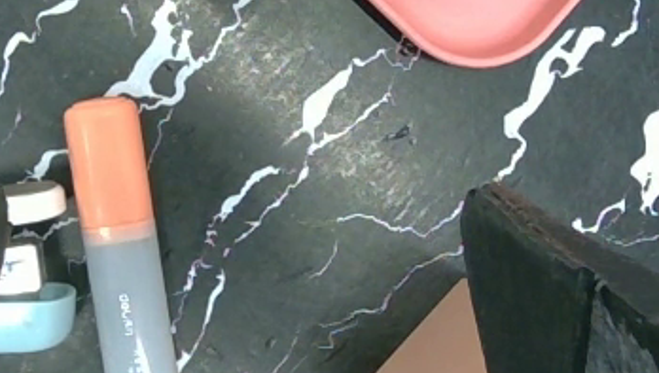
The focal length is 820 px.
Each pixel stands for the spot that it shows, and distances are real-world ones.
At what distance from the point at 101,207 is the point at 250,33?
7.7 centimetres

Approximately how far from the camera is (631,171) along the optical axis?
310mm

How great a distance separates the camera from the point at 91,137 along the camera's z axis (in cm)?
25.5

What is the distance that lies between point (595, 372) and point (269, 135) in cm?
19.7

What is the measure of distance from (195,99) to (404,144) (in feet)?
0.245

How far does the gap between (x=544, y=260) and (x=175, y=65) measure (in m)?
0.188

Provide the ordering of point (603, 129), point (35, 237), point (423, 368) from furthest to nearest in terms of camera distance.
point (603, 129), point (423, 368), point (35, 237)

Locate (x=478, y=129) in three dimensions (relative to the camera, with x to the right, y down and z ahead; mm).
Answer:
(52, -21, 297)

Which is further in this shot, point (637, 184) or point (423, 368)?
point (637, 184)

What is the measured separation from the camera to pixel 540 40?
28.1 cm

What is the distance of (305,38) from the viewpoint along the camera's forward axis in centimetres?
28.1

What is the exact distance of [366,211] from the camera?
0.293m

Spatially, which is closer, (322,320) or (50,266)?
(50,266)

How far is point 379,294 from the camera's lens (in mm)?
298

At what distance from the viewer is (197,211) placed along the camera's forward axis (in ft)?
0.925

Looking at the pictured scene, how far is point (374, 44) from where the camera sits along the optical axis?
11.23 inches

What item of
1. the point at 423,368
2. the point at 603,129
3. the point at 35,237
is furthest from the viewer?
the point at 603,129

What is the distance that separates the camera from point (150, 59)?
272mm

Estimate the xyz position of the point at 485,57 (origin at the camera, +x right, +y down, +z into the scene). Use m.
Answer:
(0.053, -0.044, 0.283)

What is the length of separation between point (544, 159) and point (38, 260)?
0.178 m

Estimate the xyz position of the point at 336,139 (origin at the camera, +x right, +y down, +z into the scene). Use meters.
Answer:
(0.002, -0.017, 0.287)

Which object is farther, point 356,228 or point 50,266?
point 356,228

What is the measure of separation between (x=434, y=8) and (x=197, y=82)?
0.085 m
